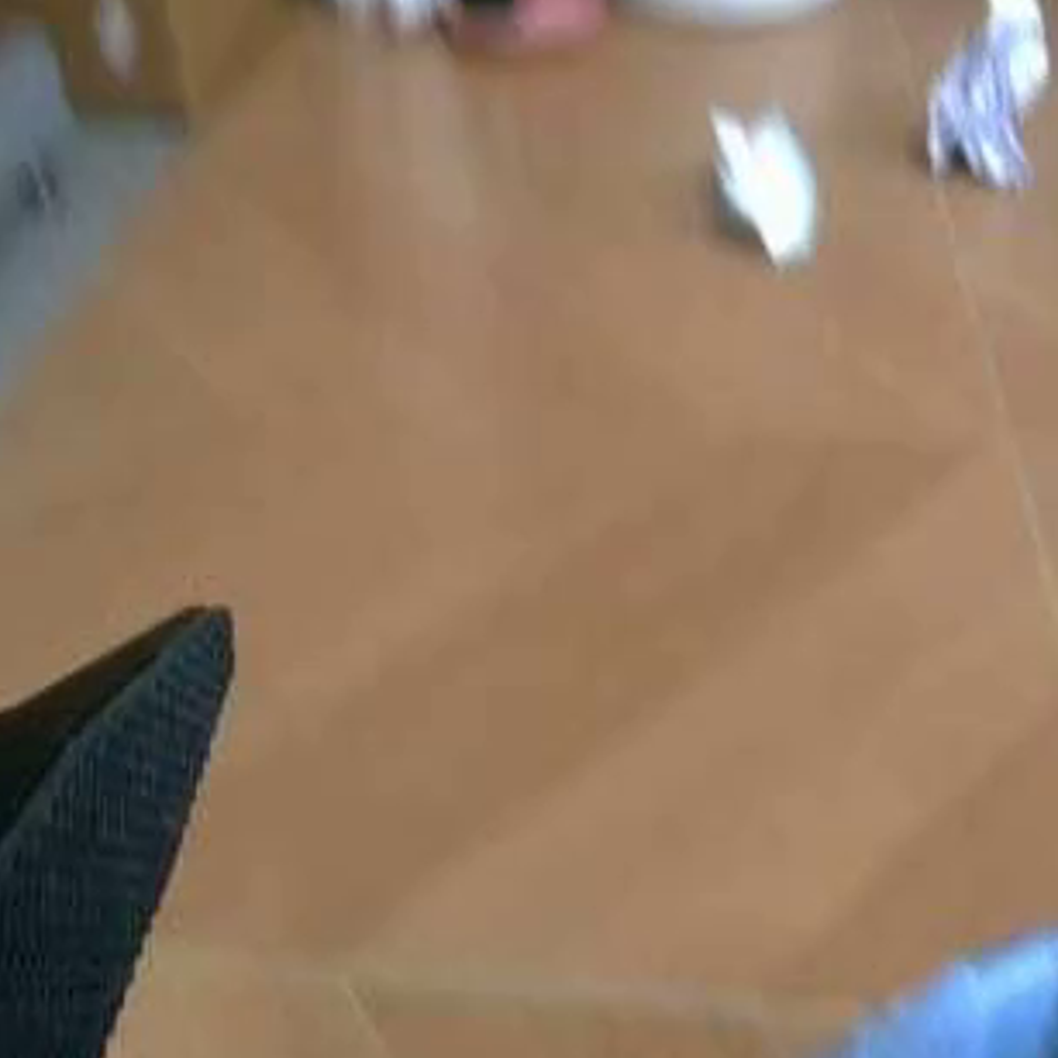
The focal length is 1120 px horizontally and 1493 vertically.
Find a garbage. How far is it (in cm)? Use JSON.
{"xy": [990, 87], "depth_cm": 105.8}
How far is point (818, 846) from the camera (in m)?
0.570
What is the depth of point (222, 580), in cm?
71.1
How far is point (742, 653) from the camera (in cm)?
66.1
